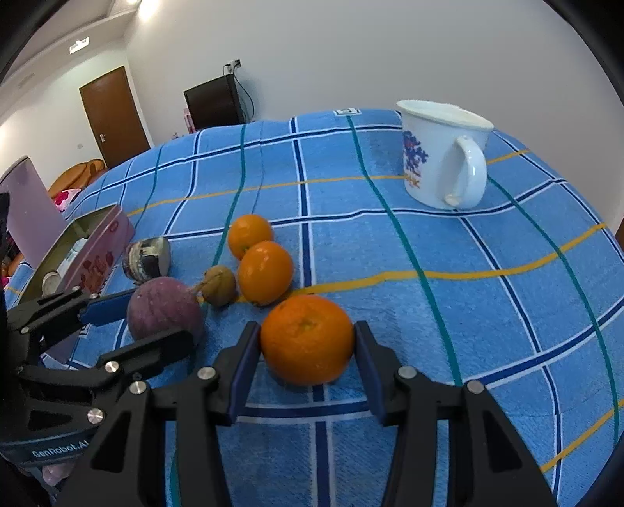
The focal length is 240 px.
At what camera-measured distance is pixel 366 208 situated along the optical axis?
0.213 meters

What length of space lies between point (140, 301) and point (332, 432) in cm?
12.4

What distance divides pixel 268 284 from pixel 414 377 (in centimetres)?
9.8

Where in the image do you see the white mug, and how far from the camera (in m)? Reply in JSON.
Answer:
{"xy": [445, 154], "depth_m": 0.164}

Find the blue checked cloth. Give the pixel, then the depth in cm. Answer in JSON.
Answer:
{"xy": [429, 242], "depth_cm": 17.2}

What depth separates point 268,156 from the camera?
0.289 metres

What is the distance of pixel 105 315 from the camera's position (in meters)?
0.115

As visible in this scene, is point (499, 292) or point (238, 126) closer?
point (499, 292)

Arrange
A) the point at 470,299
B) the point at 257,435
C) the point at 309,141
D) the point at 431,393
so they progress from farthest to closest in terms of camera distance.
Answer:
the point at 309,141
the point at 470,299
the point at 257,435
the point at 431,393

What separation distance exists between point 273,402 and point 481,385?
0.327 ft

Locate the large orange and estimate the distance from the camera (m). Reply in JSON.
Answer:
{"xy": [307, 338], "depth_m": 0.100}

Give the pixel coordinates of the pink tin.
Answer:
(94,254)

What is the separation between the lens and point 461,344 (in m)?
0.111

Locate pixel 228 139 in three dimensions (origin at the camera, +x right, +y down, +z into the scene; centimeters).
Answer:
(-11.1, -18.6, 29.9)

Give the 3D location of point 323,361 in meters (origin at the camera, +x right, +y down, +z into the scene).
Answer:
(0.008, 0.041, 0.098)

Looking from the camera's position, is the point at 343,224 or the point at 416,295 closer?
the point at 416,295

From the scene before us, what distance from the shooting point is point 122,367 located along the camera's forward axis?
0.249ft

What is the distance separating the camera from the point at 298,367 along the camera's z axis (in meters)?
0.098

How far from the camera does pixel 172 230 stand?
23.3 centimetres

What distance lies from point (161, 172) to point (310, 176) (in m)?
0.240

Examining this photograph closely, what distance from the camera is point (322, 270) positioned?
168 mm
